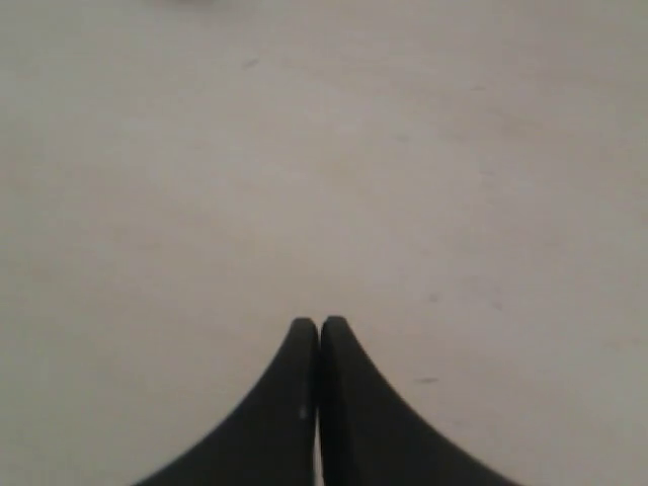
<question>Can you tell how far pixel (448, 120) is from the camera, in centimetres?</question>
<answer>I'd say 22.3 cm.</answer>
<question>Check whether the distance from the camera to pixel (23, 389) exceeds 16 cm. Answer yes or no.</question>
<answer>yes</answer>
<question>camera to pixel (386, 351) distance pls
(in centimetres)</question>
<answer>That's 21.3 cm.</answer>
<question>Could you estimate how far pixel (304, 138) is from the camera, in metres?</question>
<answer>I'd estimate 0.225 m.</answer>
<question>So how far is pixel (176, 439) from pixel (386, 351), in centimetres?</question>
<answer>About 9.5 cm, straight-line.</answer>
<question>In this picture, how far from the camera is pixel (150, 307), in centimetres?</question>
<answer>About 21.8 cm.</answer>
